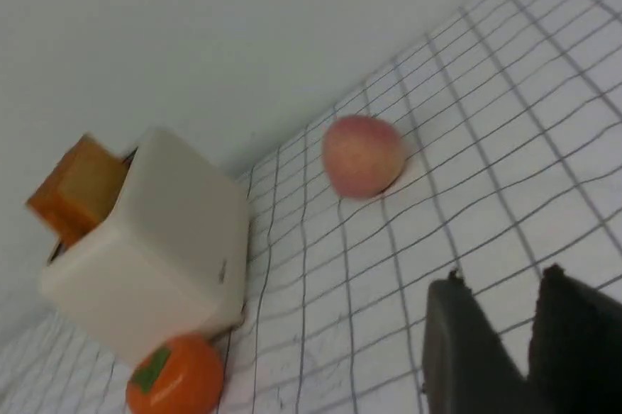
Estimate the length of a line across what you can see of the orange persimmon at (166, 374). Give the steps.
Real span ≈ 7.9 cm
Edge pixels: (132, 374), (223, 374)
Apparent span = 223 − 132 = 91 px
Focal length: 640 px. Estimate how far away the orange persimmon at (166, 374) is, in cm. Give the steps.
Distance = focal length × real span / apparent span = 640 × 7.9 / 91 = 55.6 cm
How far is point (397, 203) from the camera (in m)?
0.562
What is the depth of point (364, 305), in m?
0.499
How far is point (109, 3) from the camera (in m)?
0.788
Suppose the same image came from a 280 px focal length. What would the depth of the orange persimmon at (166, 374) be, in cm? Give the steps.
Distance = focal length × real span / apparent span = 280 × 7.9 / 91 = 24.3 cm
